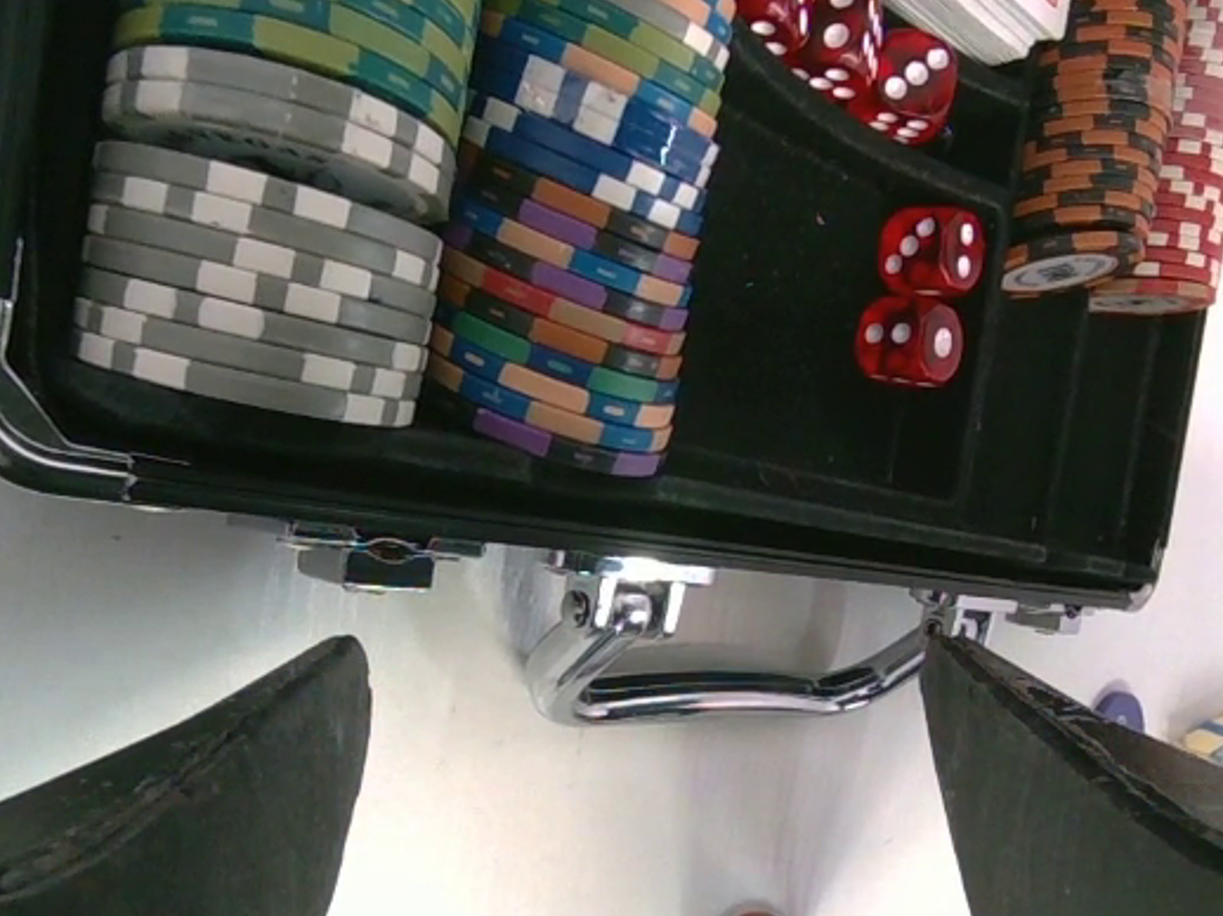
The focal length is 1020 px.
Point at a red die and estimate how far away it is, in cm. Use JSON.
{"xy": [912, 334], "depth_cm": 22.2}
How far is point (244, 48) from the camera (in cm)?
10.4
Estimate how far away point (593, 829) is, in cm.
20.9
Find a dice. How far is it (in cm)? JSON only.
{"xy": [836, 62], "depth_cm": 18.9}
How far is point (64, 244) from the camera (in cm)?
10.9
